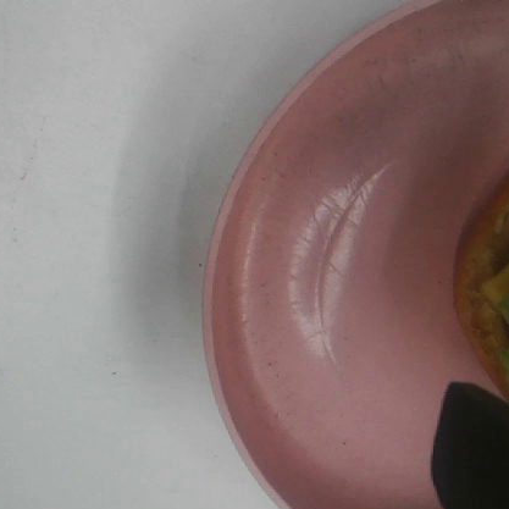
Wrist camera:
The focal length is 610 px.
1. What's the left-right separation from the fingertips to the pink plate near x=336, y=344 (inches)? Answer in a sentence.
Relative to the jaws, the side-to-side position of the pink plate is 2.1 inches to the right.
2. What's the forward offset of the pink plate from the fingertips along the tool axis (inches)? Answer in a sentence.
Only counting the approach direction, the pink plate is forward of the fingertip plane by 4.0 inches.
